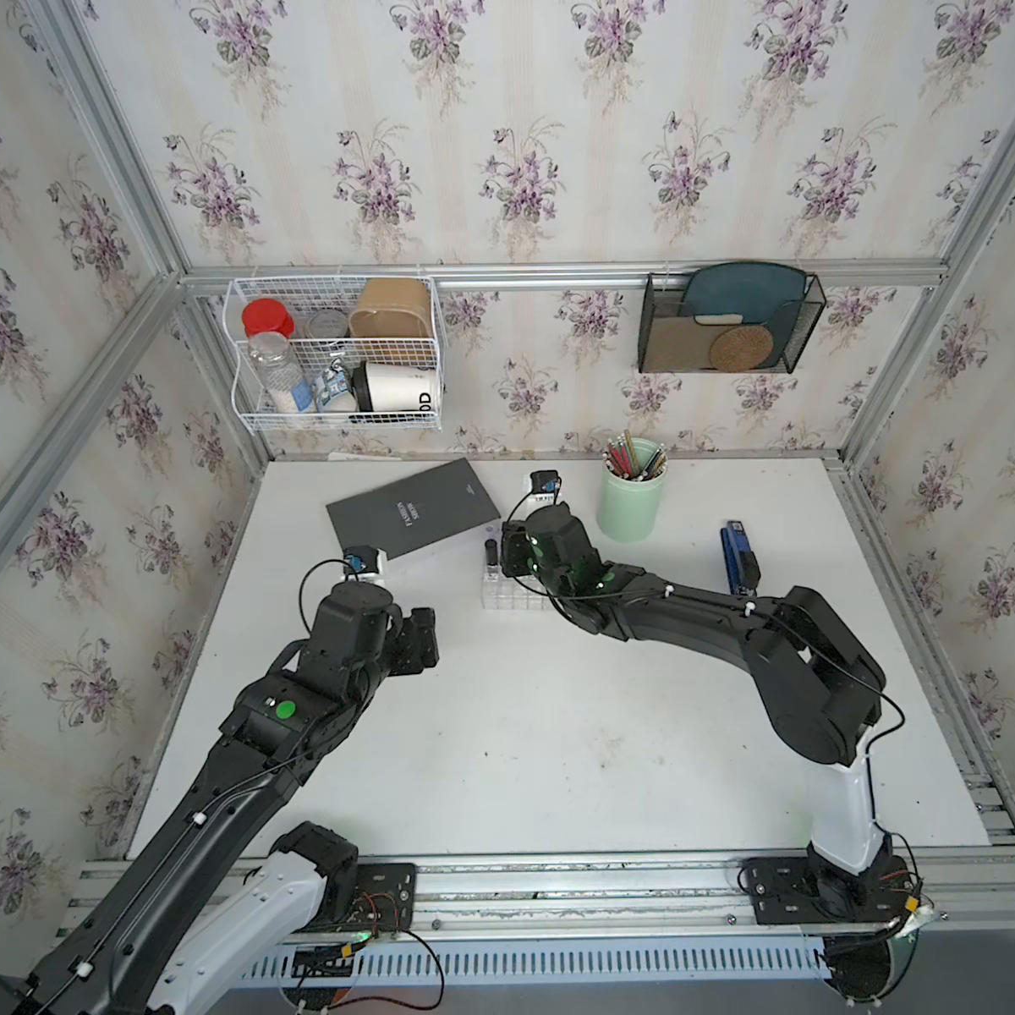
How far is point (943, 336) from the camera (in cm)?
101.6
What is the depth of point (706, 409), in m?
1.207
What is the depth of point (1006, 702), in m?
0.893
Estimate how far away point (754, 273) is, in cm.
91.4
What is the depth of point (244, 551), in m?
1.101
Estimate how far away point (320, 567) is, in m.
0.612
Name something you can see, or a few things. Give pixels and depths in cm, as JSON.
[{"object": "white black cylinder device", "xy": [377, 386], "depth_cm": 94.1}, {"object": "round cork coaster", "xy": [734, 350], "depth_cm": 99.4}, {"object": "white wire basket", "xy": [351, 349], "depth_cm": 94.5}, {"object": "teal folder", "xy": [754, 293], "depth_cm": 94.4}, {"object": "dark grey book", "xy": [346, 515], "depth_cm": 109.6}, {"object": "green pen cup", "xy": [635, 475], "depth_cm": 98.1}]
